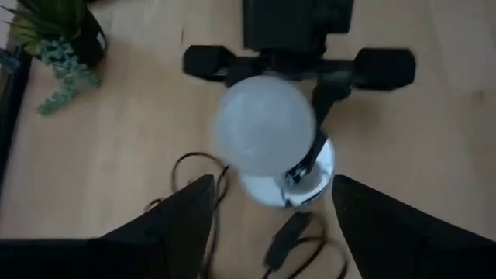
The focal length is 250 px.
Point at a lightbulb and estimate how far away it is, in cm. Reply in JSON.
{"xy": [264, 128], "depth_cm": 13.0}
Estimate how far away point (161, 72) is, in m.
0.35
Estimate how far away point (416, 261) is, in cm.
5.8
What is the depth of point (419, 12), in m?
0.27
